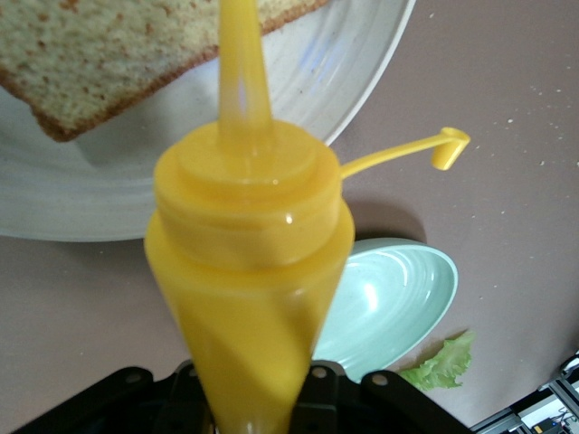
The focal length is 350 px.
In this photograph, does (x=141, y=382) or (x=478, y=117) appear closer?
(x=141, y=382)

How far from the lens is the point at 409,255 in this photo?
0.251 m

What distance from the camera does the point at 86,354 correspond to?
0.218 meters

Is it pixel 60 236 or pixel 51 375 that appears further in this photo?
pixel 51 375

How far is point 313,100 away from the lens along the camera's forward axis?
14.5cm

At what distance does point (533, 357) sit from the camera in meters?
0.680

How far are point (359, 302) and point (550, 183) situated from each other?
186mm

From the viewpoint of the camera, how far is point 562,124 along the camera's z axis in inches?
9.53

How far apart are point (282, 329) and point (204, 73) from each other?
0.322 ft

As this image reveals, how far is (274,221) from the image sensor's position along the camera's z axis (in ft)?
0.288

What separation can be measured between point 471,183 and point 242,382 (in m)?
0.222

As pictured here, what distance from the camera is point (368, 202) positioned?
22.0 cm

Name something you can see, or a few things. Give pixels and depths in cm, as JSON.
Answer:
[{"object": "bottle", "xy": [253, 272], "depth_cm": 8.7}, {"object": "plate", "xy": [317, 81], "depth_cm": 14.2}]

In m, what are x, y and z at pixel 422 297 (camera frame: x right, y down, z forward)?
(0.114, 0.069, 0.302)

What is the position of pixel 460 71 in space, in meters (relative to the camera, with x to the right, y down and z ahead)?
(0.089, -0.077, 0.183)

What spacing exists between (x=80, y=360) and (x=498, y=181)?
31.2cm

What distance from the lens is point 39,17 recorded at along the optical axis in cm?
9.3

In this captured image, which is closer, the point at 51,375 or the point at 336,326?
the point at 51,375
